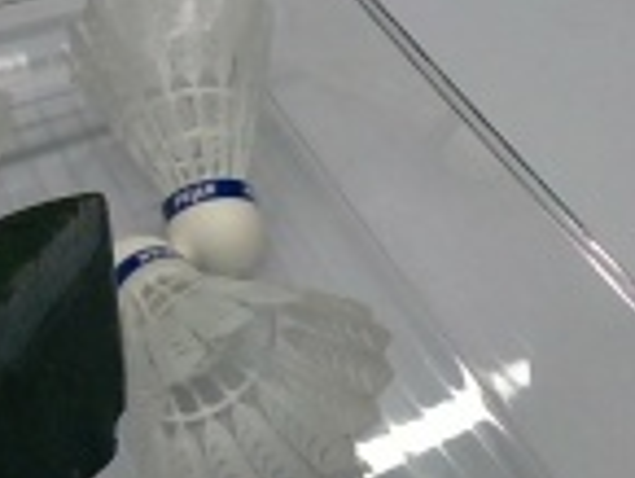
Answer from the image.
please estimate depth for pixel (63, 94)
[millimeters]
329
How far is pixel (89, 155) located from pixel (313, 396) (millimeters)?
116
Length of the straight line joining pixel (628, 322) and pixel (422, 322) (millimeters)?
92
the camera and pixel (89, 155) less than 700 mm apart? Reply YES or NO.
YES
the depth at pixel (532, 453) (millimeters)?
242
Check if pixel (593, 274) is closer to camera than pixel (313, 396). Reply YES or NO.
YES
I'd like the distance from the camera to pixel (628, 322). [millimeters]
184
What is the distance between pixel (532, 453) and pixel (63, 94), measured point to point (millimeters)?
195
